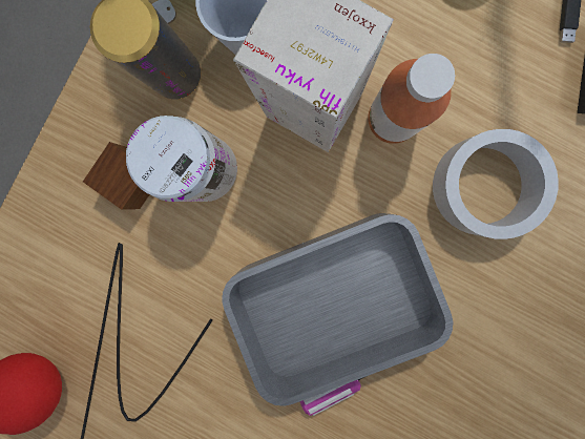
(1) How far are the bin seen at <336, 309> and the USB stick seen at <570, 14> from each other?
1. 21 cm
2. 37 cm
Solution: 2
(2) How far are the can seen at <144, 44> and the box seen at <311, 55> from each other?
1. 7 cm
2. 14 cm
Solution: 2
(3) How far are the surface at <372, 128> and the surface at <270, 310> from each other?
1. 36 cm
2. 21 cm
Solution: 2
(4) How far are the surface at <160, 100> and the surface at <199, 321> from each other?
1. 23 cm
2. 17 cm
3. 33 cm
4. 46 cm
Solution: 1
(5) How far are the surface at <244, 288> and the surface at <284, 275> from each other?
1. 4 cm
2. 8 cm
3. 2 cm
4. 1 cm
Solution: 1
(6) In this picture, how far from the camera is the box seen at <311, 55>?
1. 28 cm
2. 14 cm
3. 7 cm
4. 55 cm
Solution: 1
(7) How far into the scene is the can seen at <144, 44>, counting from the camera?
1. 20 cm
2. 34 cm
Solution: 2
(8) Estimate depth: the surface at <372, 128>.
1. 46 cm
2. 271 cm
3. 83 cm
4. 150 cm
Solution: 1
